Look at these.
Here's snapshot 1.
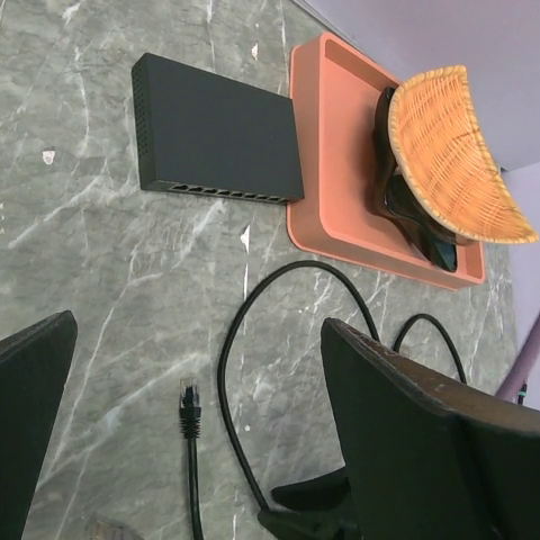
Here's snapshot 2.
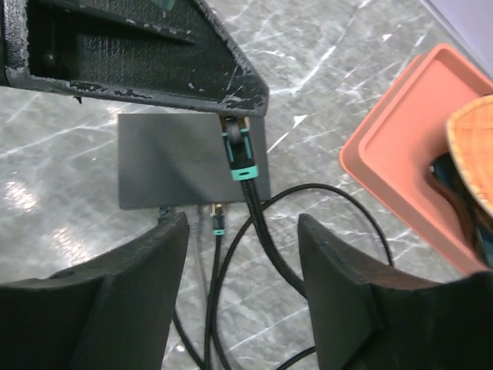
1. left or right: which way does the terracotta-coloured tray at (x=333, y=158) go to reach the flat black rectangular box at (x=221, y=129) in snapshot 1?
Left
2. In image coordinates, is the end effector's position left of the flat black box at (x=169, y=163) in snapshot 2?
No
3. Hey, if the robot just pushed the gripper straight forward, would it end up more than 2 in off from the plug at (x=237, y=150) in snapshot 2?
No
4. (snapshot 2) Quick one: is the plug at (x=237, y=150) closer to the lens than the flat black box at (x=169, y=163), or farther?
Closer
